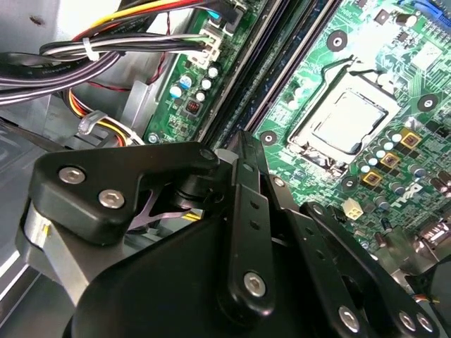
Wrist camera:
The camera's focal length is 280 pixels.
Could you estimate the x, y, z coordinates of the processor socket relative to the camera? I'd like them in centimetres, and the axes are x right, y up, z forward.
(8.3, 3.8, 18.2)
